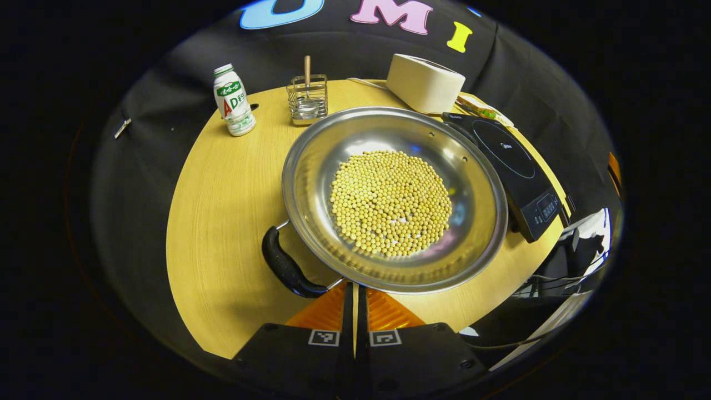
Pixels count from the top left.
[request] Tell me: the spot at <480, 159> or the spot at <483, 256>, which is nearer the camera?
[reply] the spot at <483, 256>
[request] Depth reading at the spot at <309, 141> in centimeters?
[reply] 18.0 cm
[request] I want to know how far the spot at <493, 279> is from the camera. Report lengths in centimeters.
[reply] 19.7 cm
[request] Say the depth of the spot at <268, 208>. Report lengths in centimeters.
[reply] 22.5 cm
[request] The spot at <365, 326> or the spot at <285, 245>: which one is farther away from the camera?
[reply] the spot at <285, 245>
